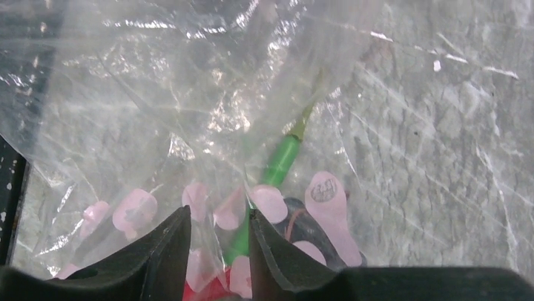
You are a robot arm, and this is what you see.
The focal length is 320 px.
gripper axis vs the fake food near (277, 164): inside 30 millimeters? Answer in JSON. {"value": false}
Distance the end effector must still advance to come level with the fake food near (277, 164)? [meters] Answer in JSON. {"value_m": 0.065}
